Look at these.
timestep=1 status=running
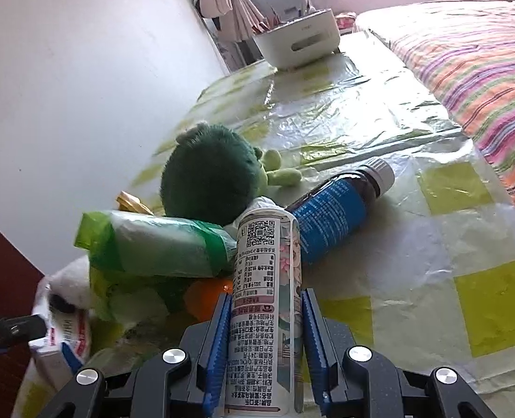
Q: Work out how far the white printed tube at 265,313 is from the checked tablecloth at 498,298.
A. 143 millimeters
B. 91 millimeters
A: A
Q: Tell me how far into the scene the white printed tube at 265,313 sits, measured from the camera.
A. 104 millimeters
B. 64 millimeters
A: A
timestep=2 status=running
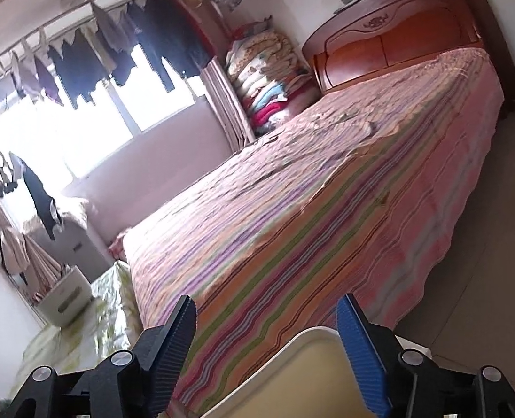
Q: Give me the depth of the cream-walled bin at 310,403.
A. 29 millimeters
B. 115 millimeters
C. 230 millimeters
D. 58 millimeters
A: C
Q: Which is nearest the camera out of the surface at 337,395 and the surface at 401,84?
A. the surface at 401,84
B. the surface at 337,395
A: B
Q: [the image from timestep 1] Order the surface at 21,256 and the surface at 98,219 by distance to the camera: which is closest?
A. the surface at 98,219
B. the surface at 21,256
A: A
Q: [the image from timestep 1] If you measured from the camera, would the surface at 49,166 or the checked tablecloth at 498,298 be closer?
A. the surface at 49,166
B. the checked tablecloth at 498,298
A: B
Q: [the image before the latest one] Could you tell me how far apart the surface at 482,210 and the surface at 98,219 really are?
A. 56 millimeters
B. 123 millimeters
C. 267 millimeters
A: C
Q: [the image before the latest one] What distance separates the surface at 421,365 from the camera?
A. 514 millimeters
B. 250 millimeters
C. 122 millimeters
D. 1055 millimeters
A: C
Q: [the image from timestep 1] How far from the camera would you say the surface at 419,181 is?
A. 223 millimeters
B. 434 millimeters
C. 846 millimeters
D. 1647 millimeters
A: A
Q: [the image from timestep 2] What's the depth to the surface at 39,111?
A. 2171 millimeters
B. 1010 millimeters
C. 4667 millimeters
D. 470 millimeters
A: A
